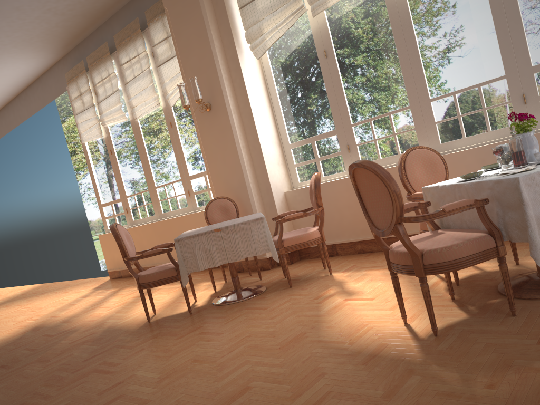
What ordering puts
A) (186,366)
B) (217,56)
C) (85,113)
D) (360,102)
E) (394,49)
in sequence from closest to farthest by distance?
1. (186,366)
2. (394,49)
3. (360,102)
4. (217,56)
5. (85,113)

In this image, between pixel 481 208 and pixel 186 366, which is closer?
pixel 481 208

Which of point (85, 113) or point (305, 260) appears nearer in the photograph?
point (305, 260)

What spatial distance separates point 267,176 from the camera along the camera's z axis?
5.16 meters

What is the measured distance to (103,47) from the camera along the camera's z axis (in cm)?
718

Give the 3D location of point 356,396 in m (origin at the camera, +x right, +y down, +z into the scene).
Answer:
(0.35, 0.77, 1.90)

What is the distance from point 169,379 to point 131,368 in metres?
0.48

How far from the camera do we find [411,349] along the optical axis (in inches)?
87.2

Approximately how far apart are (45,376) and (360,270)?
2578 millimetres

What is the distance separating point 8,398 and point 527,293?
3187 millimetres

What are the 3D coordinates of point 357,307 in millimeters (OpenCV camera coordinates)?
(574, 650, 3073)

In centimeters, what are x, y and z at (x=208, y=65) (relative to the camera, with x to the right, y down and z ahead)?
(-68, -158, 520)

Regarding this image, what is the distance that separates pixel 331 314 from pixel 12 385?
2.29m

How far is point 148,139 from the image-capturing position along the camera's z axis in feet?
22.9

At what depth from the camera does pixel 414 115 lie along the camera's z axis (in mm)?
4334

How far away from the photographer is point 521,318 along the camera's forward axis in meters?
2.25

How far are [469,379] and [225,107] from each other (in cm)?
399

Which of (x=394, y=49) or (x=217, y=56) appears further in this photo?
(x=217, y=56)

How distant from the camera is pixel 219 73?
513 cm

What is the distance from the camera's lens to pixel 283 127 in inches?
210

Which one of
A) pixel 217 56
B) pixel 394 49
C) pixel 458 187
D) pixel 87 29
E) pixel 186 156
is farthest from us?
pixel 87 29

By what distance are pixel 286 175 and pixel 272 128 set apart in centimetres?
55

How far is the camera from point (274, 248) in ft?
12.8
